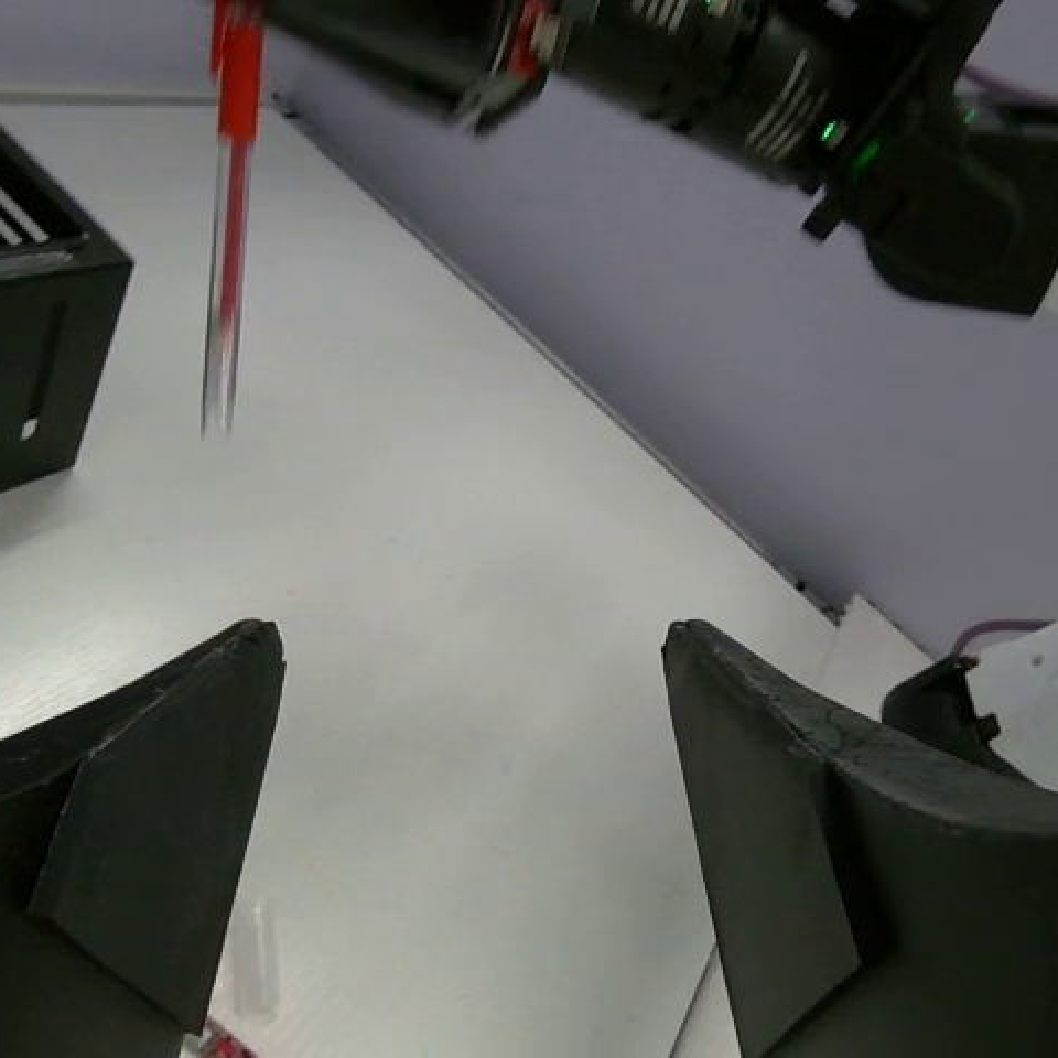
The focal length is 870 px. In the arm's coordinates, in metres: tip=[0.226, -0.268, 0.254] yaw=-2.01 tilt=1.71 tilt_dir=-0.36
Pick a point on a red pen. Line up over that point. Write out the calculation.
Red pen: at (236, 56)
Where the gripper would land: (145, 1057)
Error right in the picture ≈ -0.084 m, ignoring height (the point only appears right of the landing spot because of the viewpoint)
Error up in the picture ≈ 0.154 m
Picture right, in the arm's axes = (cos(yaw), sin(yaw)) = (cos(-2.01), sin(-2.01)) = (-0.425, -0.905)
Picture up, in the arm's axes = (-sin(yaw), cos(yaw)) = (0.905, -0.425)
Move = error right · picture right + error up · picture up = -0.084 · (-0.425, -0.905) + 0.154 · (0.905, -0.425) = (0.175, 0.011) m
New position = tip + move = (0.226, -0.268) + (0.175, 0.011) = (0.401, -0.257) m
Length of the move = √(0.175² + 0.011²) = 0.175 m
Already lined up (within 0.02 m)? 0.175 ≥ 0.02, so no
